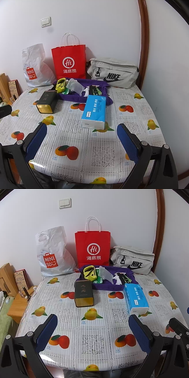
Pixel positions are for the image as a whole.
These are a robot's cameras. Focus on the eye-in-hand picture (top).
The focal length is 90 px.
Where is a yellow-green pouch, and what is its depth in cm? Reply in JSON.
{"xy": [60, 85], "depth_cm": 54.2}
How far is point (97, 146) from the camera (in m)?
0.28
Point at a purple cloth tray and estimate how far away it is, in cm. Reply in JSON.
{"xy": [71, 98], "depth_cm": 48.6}
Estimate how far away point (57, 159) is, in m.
0.24
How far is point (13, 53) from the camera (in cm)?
63.7
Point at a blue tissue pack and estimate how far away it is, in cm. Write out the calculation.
Location: (94, 112)
Edge pixels: (83, 110), (105, 113)
Size in pixels = √((105 - 83)² + (113 - 110)²) = 22 px
Actual size ≈ 8.6 cm
Depth = focal length · actual size / size in pixels = 90 · 8.6 / 22 = 35.2 cm
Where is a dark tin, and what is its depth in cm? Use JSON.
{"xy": [46, 103], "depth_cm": 39.4}
